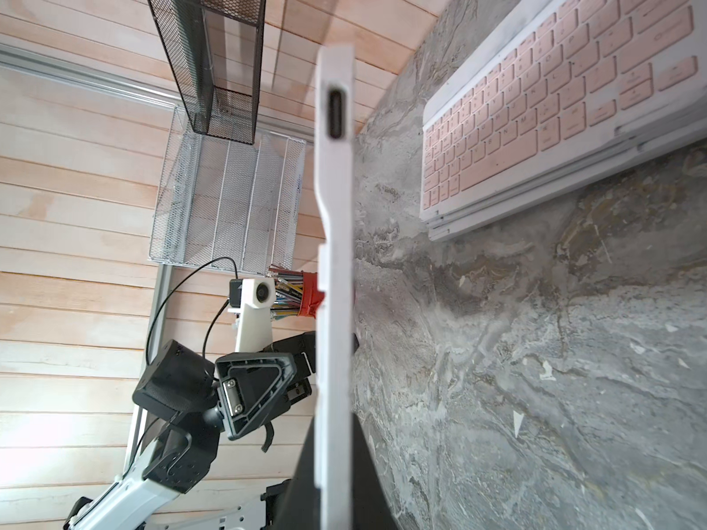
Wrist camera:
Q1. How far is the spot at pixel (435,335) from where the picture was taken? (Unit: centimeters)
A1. ~36.7 cm.

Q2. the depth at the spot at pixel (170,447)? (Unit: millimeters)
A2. ~334 mm.

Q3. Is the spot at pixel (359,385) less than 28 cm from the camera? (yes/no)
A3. No.

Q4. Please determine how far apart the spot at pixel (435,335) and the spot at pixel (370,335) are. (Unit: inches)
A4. ~7.8 in.

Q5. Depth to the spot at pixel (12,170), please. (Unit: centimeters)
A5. ~61.7 cm.

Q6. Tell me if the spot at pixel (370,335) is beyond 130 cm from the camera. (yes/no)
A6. No.

